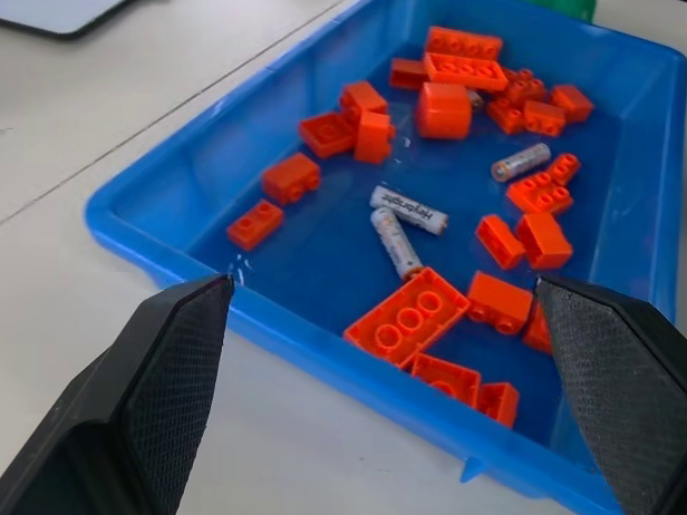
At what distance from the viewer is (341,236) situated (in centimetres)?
24.7

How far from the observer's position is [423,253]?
24.6 centimetres

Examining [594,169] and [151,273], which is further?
[594,169]

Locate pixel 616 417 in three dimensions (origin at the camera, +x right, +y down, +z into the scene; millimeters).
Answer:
(45, 26, 72)

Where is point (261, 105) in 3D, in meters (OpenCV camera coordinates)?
(-0.045, -0.084, 0.243)

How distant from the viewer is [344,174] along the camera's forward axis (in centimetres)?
27.8

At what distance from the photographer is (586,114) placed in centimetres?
33.7

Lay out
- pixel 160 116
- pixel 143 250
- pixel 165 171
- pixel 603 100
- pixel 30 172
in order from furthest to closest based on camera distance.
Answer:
pixel 603 100, pixel 160 116, pixel 30 172, pixel 165 171, pixel 143 250

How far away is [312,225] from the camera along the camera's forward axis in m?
0.25

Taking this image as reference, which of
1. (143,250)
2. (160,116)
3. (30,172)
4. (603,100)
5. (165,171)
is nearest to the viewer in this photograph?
(143,250)

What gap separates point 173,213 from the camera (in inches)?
8.31

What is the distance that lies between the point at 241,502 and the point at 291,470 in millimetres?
21

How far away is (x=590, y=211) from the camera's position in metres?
0.28

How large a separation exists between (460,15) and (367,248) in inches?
9.59

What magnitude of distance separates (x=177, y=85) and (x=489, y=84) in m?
0.23

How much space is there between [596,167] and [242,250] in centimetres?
25.0

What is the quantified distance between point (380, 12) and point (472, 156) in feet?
0.44

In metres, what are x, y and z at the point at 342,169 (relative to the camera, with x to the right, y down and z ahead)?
(0.000, -0.055, 0.280)

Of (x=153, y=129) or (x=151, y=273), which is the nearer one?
(x=151, y=273)

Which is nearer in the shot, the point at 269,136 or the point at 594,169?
the point at 269,136

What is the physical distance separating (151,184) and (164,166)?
10 mm

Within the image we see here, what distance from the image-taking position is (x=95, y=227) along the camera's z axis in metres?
0.17

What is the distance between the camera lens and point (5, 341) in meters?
0.19
